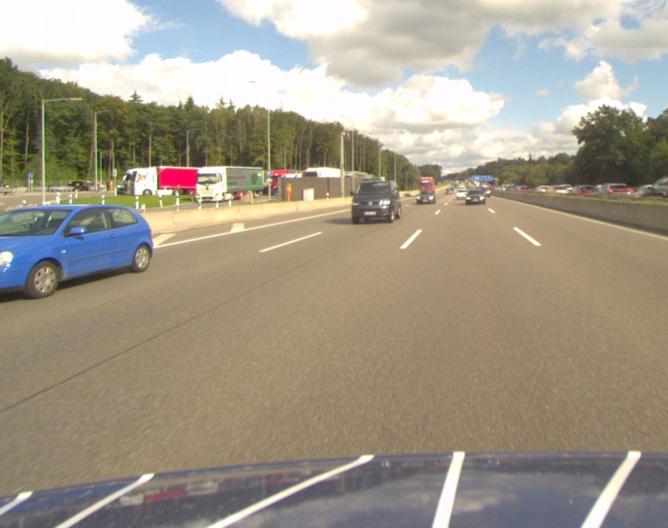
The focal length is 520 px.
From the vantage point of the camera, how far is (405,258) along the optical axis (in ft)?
40.6

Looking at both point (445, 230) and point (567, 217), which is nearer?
point (445, 230)

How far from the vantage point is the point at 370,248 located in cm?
1469

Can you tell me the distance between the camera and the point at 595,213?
2229 cm

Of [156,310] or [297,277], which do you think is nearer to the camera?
[156,310]

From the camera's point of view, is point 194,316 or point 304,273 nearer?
point 194,316

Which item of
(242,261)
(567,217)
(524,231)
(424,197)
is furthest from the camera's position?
(424,197)

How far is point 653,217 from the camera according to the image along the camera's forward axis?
15.3 metres

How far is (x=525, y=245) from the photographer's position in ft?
43.9

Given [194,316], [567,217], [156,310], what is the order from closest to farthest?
[194,316] → [156,310] → [567,217]

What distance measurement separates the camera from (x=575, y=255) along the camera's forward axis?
36.2ft

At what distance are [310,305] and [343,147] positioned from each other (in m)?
57.6

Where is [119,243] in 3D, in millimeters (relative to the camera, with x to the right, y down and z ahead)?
(-3785, -490, 11039)

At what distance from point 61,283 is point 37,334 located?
2264mm

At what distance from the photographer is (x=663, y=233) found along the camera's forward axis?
14.0 m

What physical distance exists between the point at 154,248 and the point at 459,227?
1205 centimetres

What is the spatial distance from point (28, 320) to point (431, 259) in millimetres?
7267

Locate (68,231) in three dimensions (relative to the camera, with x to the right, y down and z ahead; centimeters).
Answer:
(-478, -72, 1141)

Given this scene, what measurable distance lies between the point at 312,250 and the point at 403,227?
7489mm

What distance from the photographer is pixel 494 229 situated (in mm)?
18728

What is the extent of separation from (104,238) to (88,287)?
43.9 inches

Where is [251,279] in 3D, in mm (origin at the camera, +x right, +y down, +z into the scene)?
(-1420, 241, 10857)

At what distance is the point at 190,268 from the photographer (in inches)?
502
